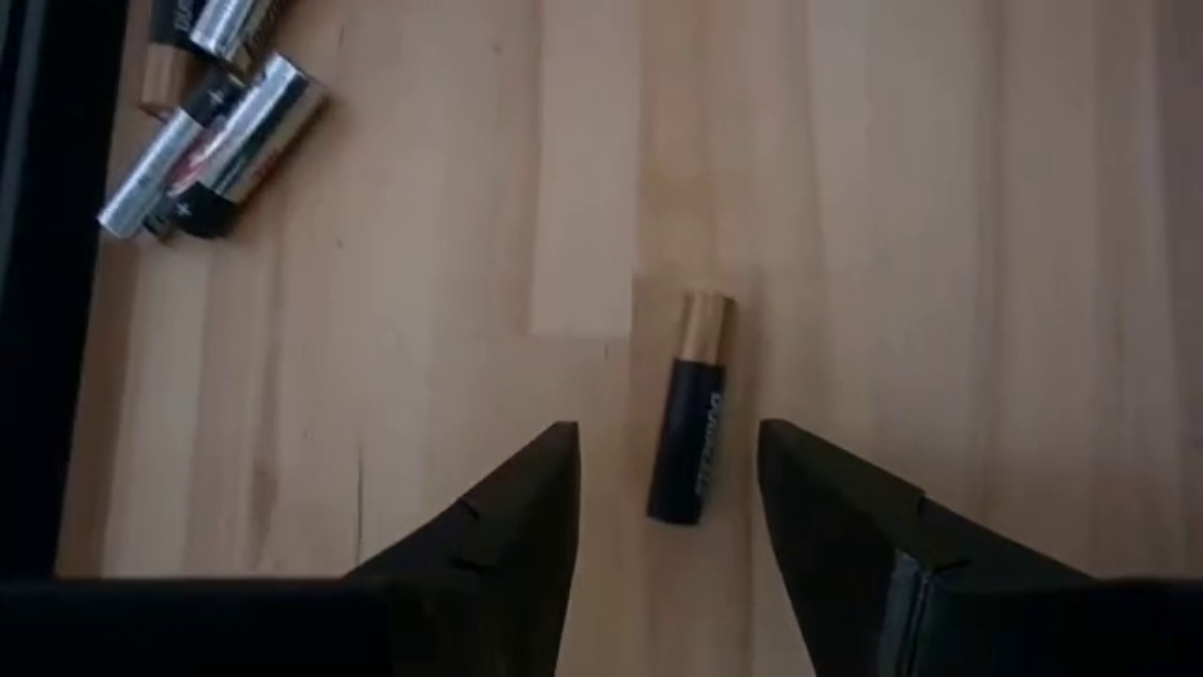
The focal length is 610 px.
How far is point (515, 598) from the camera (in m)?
0.07
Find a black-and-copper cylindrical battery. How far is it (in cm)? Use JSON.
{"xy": [700, 375], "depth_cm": 11.2}
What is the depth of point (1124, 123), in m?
0.10
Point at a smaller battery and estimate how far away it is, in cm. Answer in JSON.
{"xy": [245, 36], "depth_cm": 15.3}
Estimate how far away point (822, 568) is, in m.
0.08
